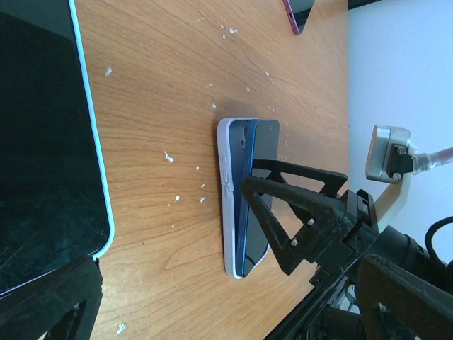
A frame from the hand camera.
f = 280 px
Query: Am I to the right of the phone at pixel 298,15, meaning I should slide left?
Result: no
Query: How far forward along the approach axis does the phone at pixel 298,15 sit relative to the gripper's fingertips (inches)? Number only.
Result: 16
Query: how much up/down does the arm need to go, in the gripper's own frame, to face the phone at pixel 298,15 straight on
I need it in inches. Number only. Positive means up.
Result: 4
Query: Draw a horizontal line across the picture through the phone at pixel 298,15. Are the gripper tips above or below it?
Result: below
